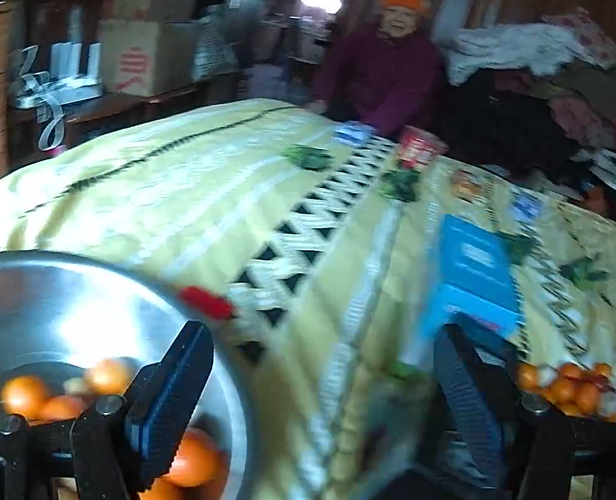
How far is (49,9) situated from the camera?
1027mm

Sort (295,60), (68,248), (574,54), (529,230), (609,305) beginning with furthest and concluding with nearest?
1. (295,60)
2. (574,54)
3. (529,230)
4. (609,305)
5. (68,248)

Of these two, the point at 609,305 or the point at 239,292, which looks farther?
the point at 609,305

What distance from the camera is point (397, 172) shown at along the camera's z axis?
84.5 centimetres

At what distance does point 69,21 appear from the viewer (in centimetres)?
116.0

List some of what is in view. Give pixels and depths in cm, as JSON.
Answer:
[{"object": "blue carton", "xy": [474, 276], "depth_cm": 33.0}]

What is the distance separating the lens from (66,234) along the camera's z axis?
42.6 centimetres

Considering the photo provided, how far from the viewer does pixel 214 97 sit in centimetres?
219.0

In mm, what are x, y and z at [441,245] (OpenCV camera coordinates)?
(136, -4, 374)

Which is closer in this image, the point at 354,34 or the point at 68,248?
the point at 68,248

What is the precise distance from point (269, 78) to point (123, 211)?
4451 millimetres

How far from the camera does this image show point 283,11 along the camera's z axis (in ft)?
14.782

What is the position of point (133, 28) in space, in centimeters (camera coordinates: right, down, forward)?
(-73.1, -89.1, 124.9)

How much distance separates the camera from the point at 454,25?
169.4cm

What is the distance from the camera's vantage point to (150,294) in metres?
0.307

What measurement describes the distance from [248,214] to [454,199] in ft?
2.045

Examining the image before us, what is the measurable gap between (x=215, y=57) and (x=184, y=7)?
1.196 ft

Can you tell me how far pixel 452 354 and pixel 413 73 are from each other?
150.9cm
